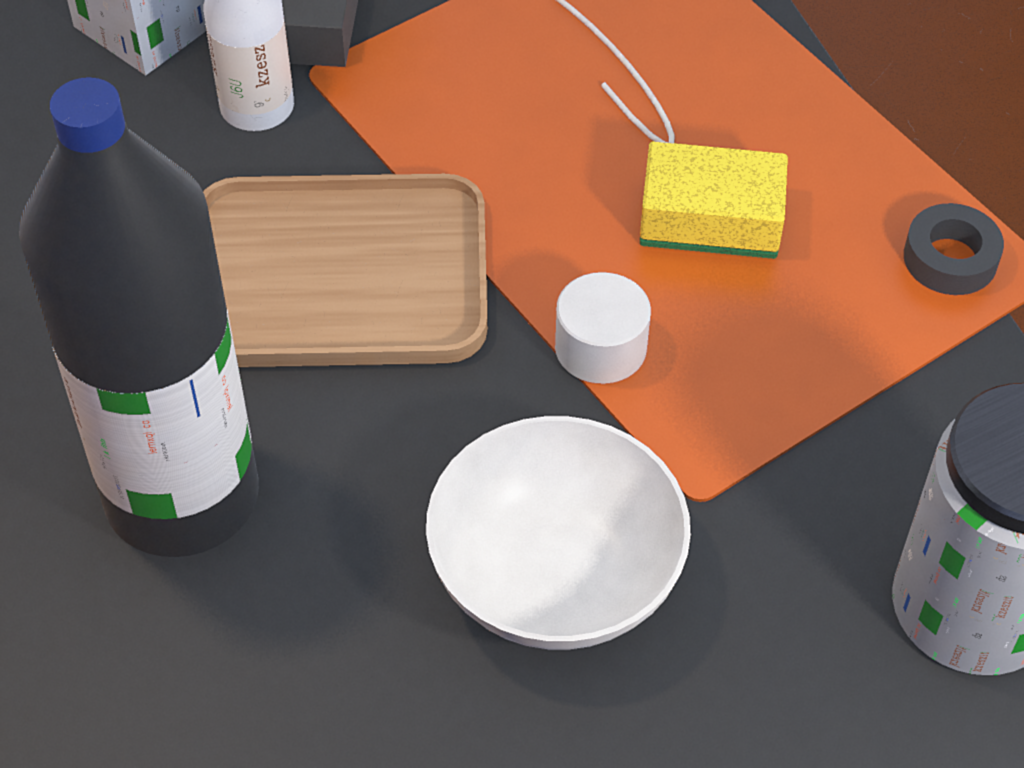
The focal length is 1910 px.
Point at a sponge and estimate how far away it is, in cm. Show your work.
Position in the image: (714, 200)
Edge pixels: (644, 193), (784, 206)
Size in the image = sqrt((784 - 644)^2 + (206 - 193)^2) = 141 px
Physical size: about 8.5 cm
Depth = focal length * physical size / size in the image = 1910 * 8.5 / 141 = 115.1 cm
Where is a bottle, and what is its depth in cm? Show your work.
Position in the image: (140, 329)
Edge pixels: (52, 342), (222, 289)
Size in the image = sqrt((222 - 52)^2 + (342 - 289)^2) = 178 px
Physical size: about 8.5 cm
Depth = focal length * physical size / size in the image = 1910 * 8.5 / 178 = 91.2 cm
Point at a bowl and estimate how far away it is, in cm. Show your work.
Position in the image: (558, 531)
Edge pixels: (426, 532), (689, 532)
Size in the image = 689 - 426 = 263 px
Physical size: about 14.0 cm
Depth = focal length * physical size / size in the image = 1910 * 14.0 / 263 = 101.7 cm
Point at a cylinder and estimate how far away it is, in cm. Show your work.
Position in the image: (602, 327)
Edge pixels: (600, 382), (604, 273)
Size in the image = sqrt((604 - 600)^2 + (382 - 273)^2) = 109 px
Physical size: about 6.4 cm
Depth = focal length * physical size / size in the image = 1910 * 6.4 / 109 = 112.1 cm
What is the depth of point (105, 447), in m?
0.977
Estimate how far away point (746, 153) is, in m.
1.180
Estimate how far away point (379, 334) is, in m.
1.140
